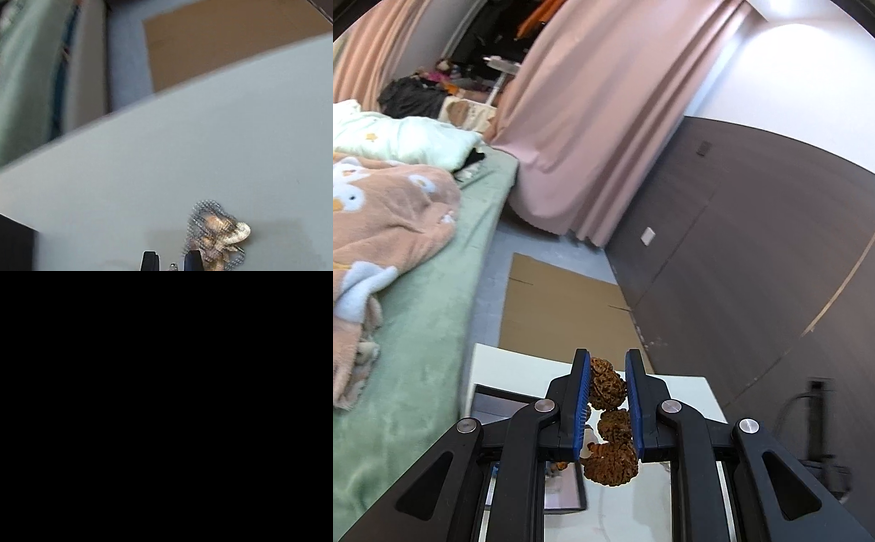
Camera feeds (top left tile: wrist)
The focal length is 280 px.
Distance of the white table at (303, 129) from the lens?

About 19.5 cm

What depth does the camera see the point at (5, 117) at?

About 44.4 cm

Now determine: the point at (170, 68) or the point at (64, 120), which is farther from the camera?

The point at (170, 68)

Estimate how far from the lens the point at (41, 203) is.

About 27.0 cm

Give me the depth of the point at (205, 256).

About 17.1 cm

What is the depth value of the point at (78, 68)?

About 78.9 cm

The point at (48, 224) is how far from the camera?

About 25.0 cm

